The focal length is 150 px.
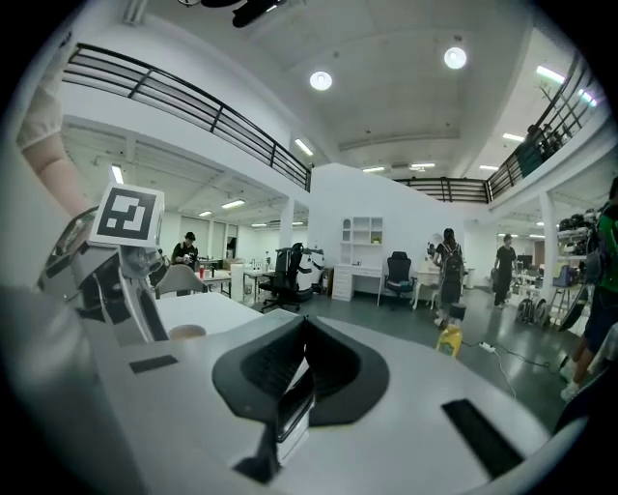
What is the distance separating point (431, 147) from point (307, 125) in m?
5.312

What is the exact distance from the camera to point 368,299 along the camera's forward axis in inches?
119.79

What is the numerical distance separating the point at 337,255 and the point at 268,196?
264.8cm

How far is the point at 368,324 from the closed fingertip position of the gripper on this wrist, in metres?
2.383

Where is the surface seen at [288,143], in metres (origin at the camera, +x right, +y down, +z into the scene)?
(-0.636, -2.994, 3.767)

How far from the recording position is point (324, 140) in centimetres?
500.0

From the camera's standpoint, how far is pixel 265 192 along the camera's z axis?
3.885 metres

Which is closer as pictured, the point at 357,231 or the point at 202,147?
the point at 202,147

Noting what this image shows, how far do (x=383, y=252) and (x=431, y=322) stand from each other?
1.715 m

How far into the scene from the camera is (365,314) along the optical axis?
2.301 meters

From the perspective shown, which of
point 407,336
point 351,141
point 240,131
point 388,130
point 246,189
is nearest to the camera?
point 407,336

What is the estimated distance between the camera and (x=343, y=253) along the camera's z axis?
347.0 cm

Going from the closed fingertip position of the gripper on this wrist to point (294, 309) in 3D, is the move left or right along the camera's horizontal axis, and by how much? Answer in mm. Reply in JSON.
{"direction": "left", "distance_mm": 248}

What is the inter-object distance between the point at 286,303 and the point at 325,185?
318.4cm

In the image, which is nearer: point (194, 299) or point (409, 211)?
point (194, 299)

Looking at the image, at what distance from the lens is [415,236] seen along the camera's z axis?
2.802 meters

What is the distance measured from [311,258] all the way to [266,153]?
2725 millimetres

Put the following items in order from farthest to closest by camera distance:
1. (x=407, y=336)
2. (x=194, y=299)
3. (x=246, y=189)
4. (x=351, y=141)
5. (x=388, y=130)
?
(x=351, y=141) → (x=388, y=130) → (x=246, y=189) → (x=407, y=336) → (x=194, y=299)

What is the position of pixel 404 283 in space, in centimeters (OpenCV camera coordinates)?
(193.3, 79.8, 262.0)

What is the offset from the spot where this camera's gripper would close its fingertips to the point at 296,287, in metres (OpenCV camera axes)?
(-0.197, 0.628, 2.143)

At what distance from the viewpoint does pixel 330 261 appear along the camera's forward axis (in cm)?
363.3

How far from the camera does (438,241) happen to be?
253.1 cm

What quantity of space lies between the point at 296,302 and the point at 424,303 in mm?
2813

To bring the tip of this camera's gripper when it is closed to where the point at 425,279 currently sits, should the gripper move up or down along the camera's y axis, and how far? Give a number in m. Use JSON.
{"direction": "down", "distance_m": 0.619}

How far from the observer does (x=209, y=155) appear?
1.930 m

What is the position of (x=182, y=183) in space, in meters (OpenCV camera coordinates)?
(-3.365, -1.636, 2.958)

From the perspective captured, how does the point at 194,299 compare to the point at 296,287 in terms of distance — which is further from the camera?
the point at 296,287
